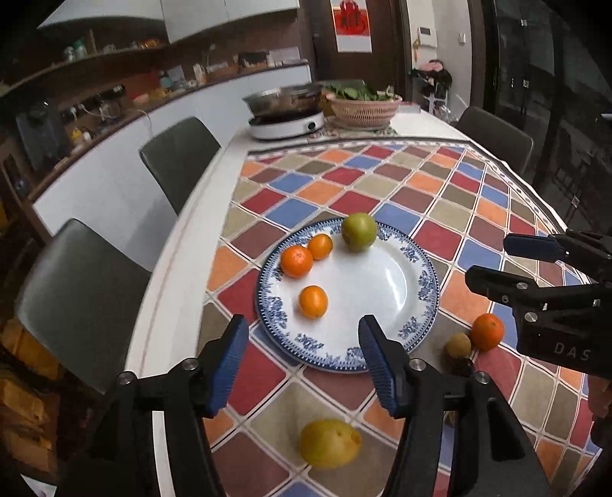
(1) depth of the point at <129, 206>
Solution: 78.6 centimetres
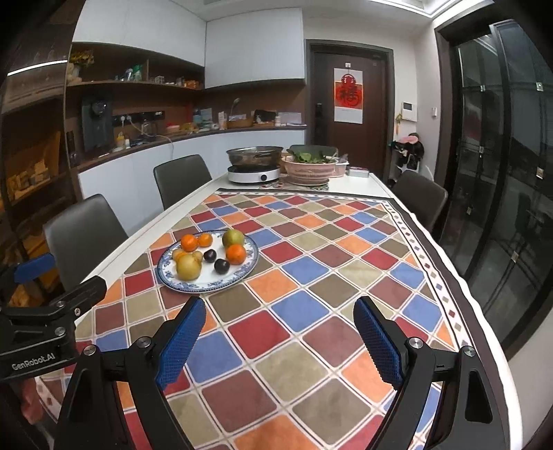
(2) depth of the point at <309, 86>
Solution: 180.1 centimetres
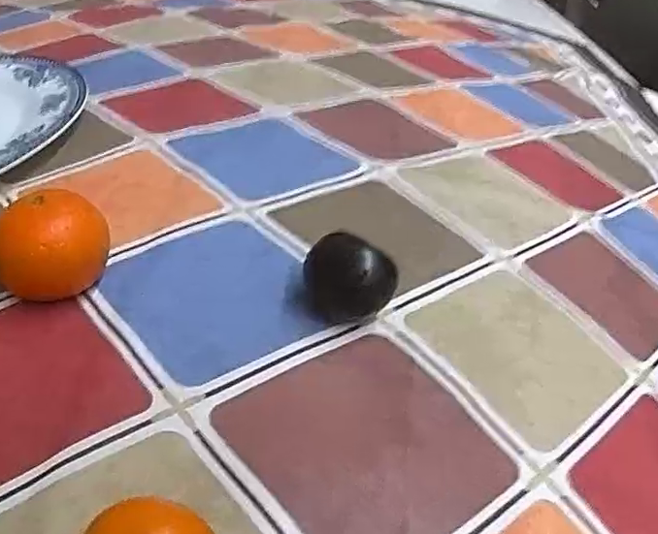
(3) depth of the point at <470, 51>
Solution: 50.3 centimetres
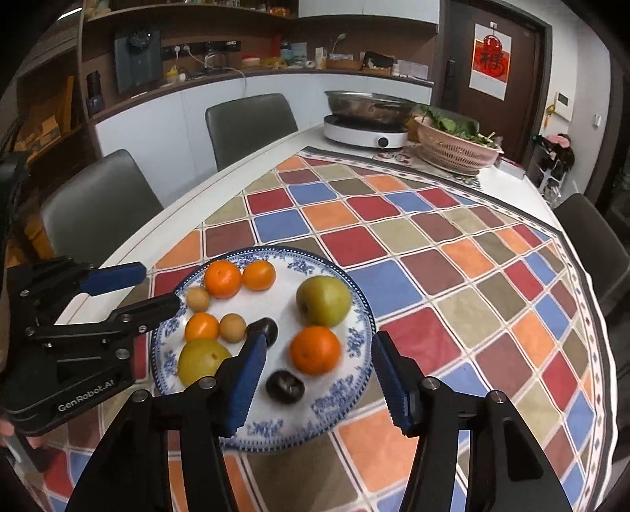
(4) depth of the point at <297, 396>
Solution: 16.3 centimetres
